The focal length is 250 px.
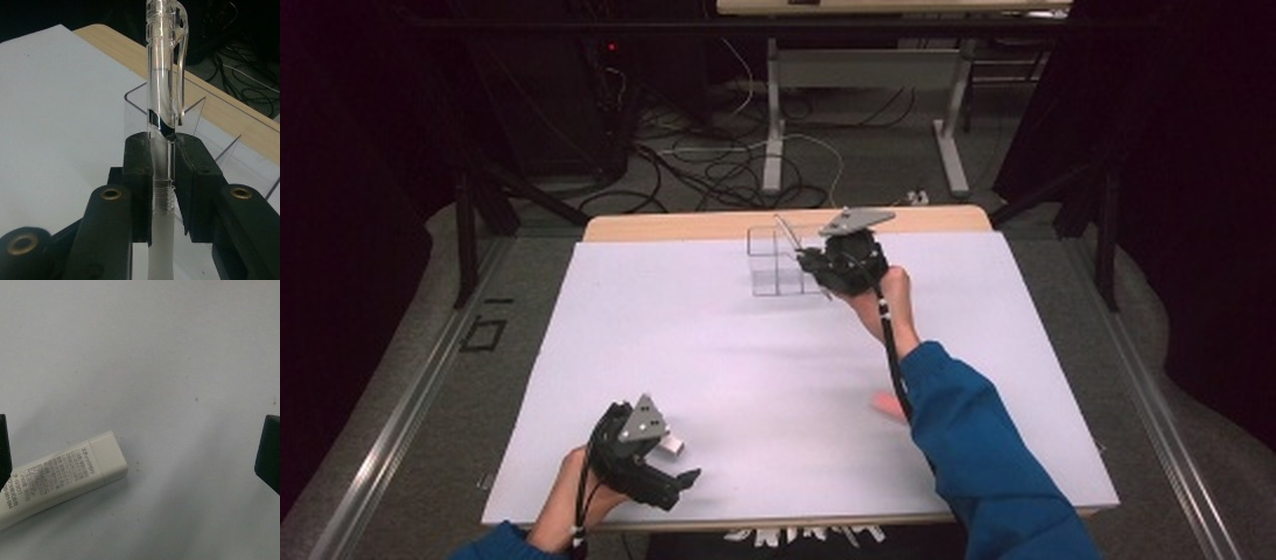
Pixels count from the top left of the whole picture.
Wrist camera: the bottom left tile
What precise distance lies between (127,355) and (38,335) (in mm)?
60

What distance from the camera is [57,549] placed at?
0.12m

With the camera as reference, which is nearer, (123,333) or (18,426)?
(18,426)

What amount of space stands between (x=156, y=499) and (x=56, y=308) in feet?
0.45

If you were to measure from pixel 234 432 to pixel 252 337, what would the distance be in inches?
2.52

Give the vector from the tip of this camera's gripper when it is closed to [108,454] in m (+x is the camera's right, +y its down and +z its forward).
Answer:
(-0.013, 0.013, 0.000)

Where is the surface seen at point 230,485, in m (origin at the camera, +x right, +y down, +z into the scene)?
(0.044, 0.033, 0.130)

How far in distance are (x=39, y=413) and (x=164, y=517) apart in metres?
0.09

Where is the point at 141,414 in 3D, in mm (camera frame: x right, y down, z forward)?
(1, -3, 141)

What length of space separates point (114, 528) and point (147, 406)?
0.07 meters

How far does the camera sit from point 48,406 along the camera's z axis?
14.0 centimetres

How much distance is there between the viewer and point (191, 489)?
0.13m

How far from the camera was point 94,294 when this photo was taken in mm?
170

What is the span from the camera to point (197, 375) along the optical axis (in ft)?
0.50

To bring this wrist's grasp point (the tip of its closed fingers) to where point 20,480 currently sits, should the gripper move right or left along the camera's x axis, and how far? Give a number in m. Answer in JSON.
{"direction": "left", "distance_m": 0.050}

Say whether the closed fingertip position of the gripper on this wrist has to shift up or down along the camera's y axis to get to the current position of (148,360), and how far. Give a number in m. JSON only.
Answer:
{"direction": "up", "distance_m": 0.037}

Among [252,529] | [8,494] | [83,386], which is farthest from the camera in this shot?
[83,386]

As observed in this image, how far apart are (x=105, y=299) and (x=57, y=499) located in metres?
0.13

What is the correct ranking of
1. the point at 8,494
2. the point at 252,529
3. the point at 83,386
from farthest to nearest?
the point at 83,386, the point at 252,529, the point at 8,494

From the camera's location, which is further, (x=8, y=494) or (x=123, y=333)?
(x=123, y=333)

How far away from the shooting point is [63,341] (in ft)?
0.51

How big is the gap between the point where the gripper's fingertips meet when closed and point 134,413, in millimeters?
30

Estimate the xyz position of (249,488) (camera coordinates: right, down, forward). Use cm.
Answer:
(5.3, 3.4, 13.0)

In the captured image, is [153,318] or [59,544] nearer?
[59,544]

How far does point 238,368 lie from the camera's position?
0.507 feet

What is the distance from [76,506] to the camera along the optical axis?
0.402 ft

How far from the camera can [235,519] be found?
125mm
